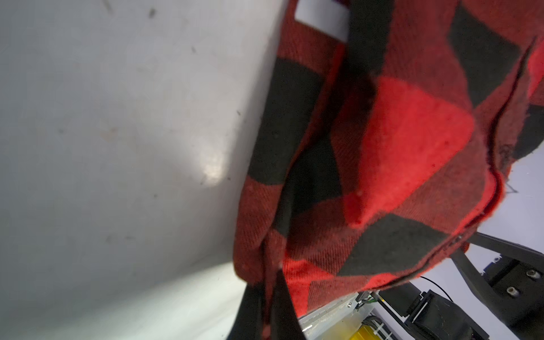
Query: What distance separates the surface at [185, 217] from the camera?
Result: Approx. 7.1 centimeters
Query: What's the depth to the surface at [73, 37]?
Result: Approx. 3.7 centimeters
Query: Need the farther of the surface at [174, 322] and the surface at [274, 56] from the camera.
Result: The surface at [174, 322]
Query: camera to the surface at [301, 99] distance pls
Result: Approx. 6.0 centimeters
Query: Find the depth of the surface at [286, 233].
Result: Approx. 8.1 centimeters
